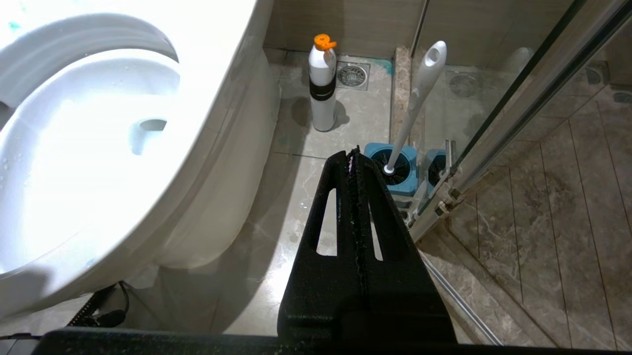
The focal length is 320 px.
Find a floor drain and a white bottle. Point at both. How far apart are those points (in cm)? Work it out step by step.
Floor drain: at (352, 70), depth ≈ 89.8 cm
White bottle: at (321, 54), depth ≈ 61.5 cm
Offset in the image plane ≈ 11.2 cm
Depth offset = 89.8 - 61.5 = 28.3 cm
Straight-line distance = √(offset in the image plane² + depth offset²) = √(11.2² + 28.3²) = 30.4 cm
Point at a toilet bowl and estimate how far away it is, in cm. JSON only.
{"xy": [139, 88], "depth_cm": 55.0}
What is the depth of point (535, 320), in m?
0.60
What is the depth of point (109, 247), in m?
0.31
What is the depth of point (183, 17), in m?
0.45
